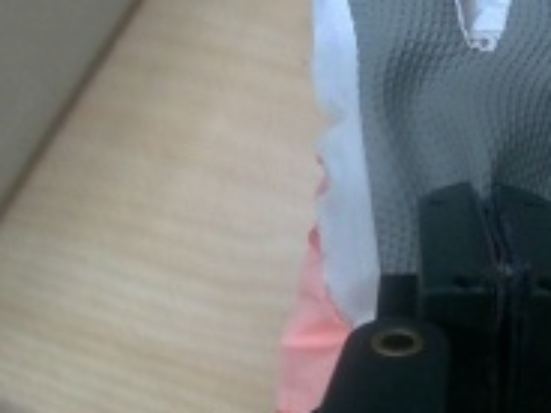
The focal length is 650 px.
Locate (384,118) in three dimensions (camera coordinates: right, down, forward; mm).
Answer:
(22, -18, 131)

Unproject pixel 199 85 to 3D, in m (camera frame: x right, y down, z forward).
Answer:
(-0.030, -0.050, 0.284)

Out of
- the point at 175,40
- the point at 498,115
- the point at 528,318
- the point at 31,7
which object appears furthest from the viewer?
the point at 175,40

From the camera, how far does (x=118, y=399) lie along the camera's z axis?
22.9 cm

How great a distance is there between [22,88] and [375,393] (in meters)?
0.250

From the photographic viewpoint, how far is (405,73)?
0.132 metres

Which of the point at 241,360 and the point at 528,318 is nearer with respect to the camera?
the point at 528,318

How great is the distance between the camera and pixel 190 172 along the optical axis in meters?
0.263

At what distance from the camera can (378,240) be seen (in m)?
0.128

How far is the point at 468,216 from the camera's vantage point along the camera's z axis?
0.317 ft

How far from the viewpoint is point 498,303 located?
0.078 m

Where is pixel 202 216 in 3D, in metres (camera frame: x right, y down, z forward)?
(-0.025, 0.004, 0.251)

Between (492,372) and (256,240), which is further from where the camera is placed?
(256,240)

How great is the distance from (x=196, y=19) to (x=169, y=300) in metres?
0.133

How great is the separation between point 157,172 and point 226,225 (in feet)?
0.140

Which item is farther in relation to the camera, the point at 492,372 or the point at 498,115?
the point at 498,115

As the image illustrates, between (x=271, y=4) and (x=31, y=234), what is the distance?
5.35 inches

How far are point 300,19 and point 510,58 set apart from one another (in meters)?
0.162

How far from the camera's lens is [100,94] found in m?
0.303

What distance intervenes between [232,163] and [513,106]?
0.144 metres

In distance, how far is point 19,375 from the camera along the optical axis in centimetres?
24.9

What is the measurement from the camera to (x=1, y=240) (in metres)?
0.283

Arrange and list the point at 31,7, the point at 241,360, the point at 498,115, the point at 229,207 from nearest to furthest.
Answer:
the point at 498,115 < the point at 241,360 < the point at 229,207 < the point at 31,7
